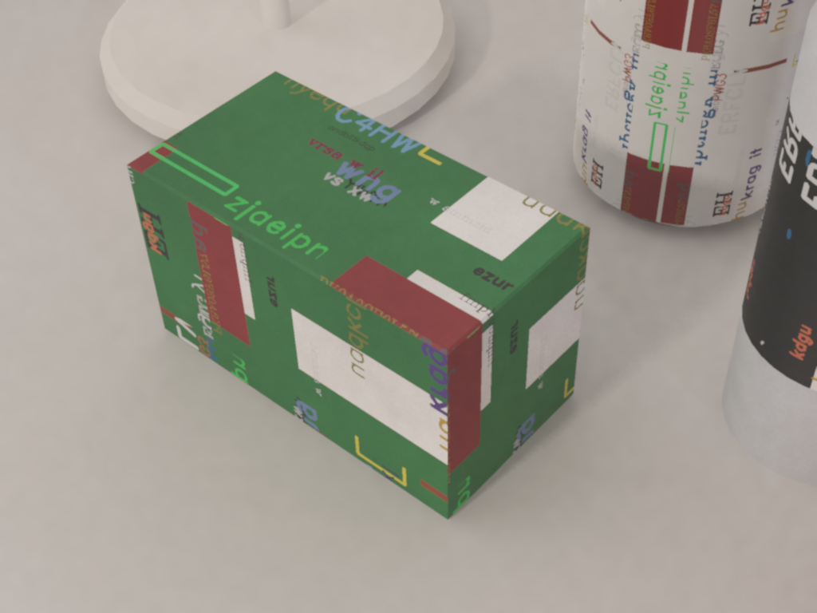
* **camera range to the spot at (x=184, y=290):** 40.1cm
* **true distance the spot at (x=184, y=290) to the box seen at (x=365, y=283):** 8.8cm
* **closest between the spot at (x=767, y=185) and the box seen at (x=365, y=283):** the box seen at (x=365, y=283)
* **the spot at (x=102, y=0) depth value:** 58.5cm
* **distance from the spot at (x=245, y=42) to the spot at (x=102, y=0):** 10.3cm
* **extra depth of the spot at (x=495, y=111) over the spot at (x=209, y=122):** 12.3cm
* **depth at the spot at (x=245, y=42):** 52.3cm
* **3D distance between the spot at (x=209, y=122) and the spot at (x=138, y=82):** 12.6cm
